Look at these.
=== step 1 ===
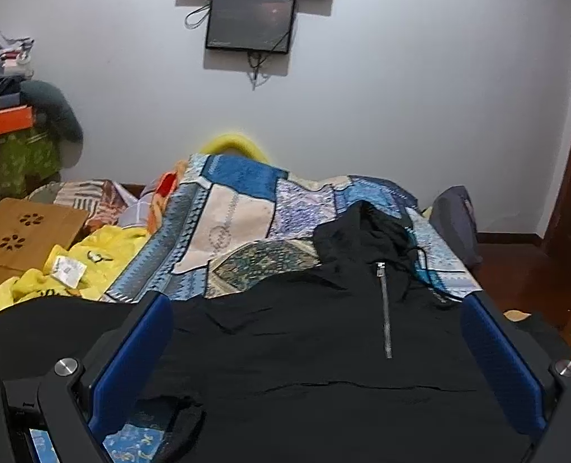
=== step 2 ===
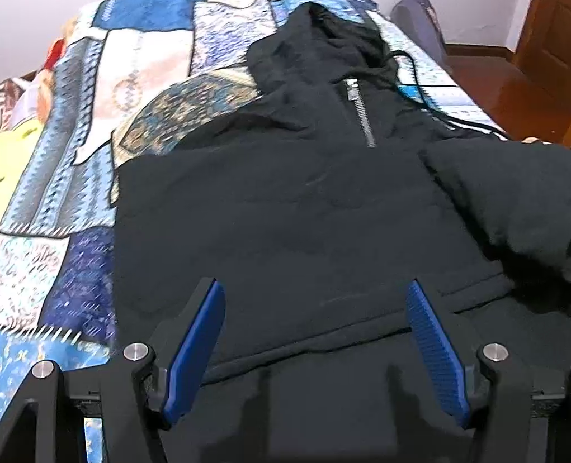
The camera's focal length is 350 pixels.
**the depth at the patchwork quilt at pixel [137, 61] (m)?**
Depth: 0.49 metres.

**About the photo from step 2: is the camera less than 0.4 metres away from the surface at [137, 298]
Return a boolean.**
True

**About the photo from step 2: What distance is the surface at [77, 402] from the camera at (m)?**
Roughly 0.07 metres from the viewpoint.

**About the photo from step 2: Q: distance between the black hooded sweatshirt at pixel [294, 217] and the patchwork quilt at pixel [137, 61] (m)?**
Around 0.43 metres.

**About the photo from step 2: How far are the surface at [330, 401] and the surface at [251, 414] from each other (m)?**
approx 0.05 metres

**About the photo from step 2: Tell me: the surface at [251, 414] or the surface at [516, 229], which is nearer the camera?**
The surface at [251, 414] is closer.

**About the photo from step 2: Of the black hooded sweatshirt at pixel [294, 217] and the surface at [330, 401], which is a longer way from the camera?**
Farther: the black hooded sweatshirt at pixel [294, 217]

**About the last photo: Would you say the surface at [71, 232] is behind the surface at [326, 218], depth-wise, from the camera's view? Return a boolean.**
True

